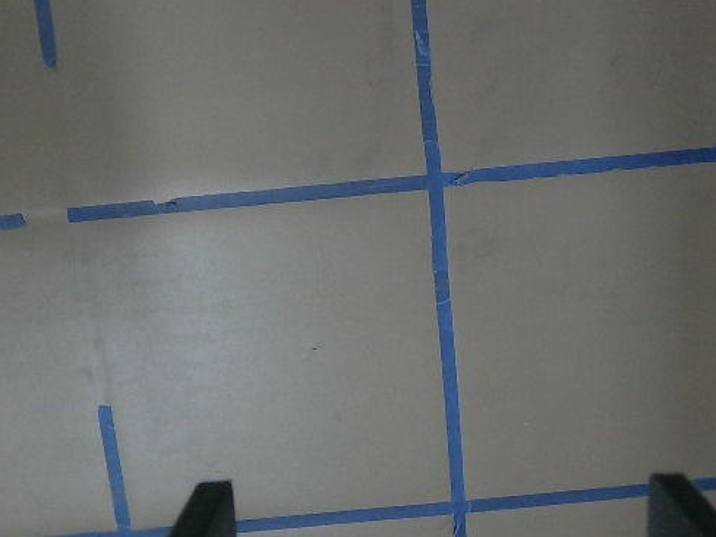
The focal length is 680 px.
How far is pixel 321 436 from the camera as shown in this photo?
19.57 inches

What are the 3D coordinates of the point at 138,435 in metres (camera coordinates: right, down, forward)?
(-0.157, 0.120, 0.500)

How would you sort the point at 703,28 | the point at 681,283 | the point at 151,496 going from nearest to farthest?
the point at 703,28, the point at 681,283, the point at 151,496

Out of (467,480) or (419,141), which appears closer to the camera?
(419,141)

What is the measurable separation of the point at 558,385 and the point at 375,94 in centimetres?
24.2

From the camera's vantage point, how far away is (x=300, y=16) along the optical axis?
0.441 m

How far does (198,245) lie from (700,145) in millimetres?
348

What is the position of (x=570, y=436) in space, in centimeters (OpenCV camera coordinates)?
(15.4, 12.2, 49.2)

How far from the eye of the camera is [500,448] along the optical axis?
19.48 inches

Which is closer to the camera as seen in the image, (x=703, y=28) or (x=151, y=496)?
(x=703, y=28)

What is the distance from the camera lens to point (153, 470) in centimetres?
50.5

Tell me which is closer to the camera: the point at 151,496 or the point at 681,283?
the point at 681,283

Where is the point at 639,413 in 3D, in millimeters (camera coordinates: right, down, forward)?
(203, 105, 486)

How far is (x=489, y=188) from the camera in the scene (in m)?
0.459

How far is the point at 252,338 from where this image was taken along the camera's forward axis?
0.484 metres

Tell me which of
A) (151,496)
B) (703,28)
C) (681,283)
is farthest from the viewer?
(151,496)

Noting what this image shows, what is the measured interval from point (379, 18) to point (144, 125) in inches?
6.75

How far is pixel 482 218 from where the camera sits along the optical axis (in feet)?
1.520

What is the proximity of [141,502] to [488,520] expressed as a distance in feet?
0.836

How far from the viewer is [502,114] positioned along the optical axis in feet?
1.474

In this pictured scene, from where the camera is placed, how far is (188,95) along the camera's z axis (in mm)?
453

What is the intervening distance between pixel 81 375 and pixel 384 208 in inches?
9.63

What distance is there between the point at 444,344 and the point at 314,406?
0.339 ft
